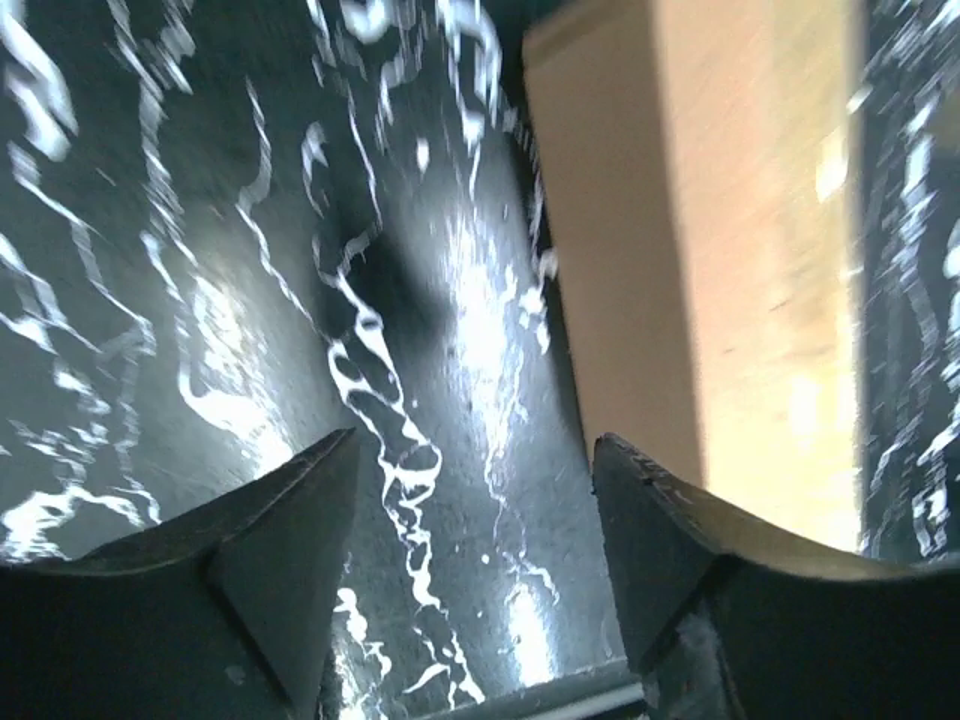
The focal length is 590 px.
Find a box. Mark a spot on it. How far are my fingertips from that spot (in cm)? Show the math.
Where the fingertips would meet: pixel (474, 441), depth ≈ 14.9 cm
Box: pixel (695, 128), depth ≈ 14.0 cm
Forward = object depth - fingertip depth = 14.0 - 14.9 = -0.9 cm
Right of the fingertips ≈ 5.3 cm
Down from the fingertips ≈ -7.7 cm
Distance = sqrt(forward^2 + right^2 + down^2) = sqrt((-0.9)^2 + 5.3^2 + (-7.7)^2) = 9.4 cm
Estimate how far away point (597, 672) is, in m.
0.305
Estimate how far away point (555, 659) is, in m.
0.294
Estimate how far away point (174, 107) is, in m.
0.194
